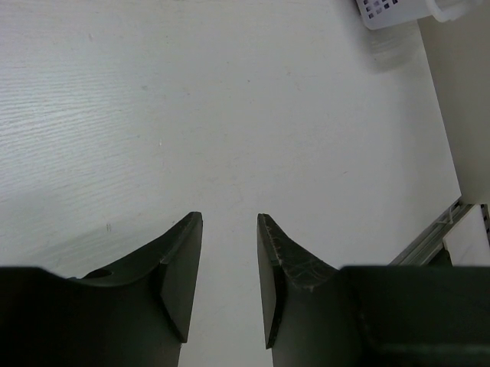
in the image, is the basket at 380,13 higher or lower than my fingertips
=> higher
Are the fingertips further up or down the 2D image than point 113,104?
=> down
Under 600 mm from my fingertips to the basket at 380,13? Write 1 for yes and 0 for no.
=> 1
